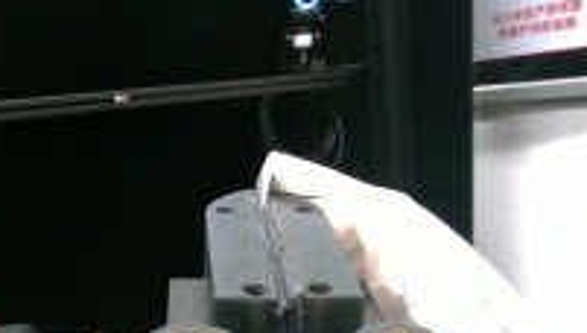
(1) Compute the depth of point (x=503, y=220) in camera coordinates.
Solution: I'd estimate 176.9 centimetres.
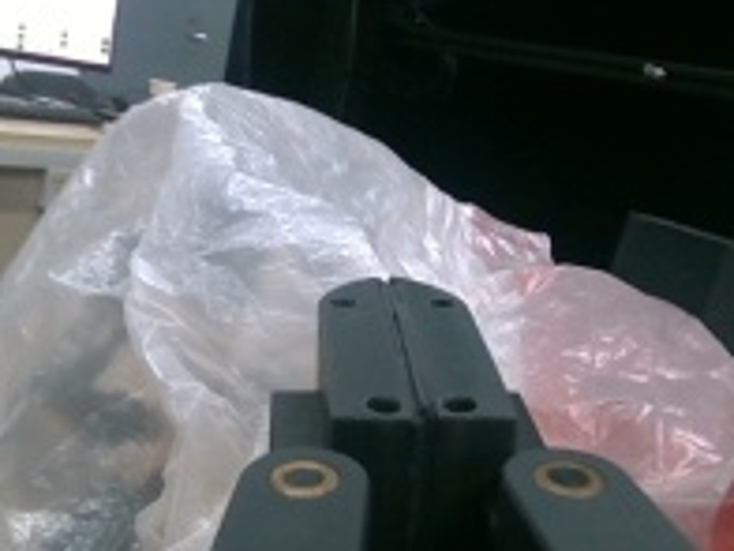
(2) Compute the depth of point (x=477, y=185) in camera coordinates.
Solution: I'd estimate 152.3 centimetres.
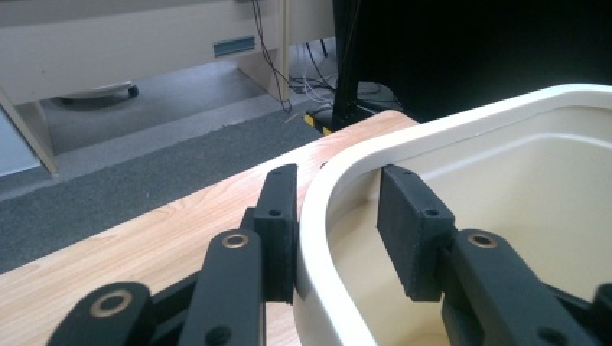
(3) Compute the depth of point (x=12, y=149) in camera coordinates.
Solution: I'd estimate 115.2 centimetres.
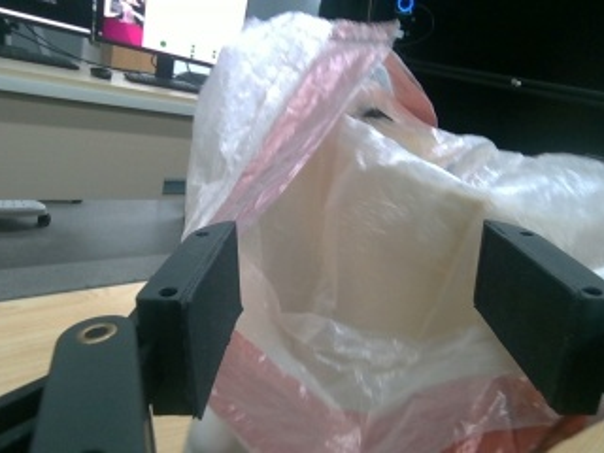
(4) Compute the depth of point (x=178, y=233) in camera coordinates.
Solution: I'd estimate 212.1 centimetres.
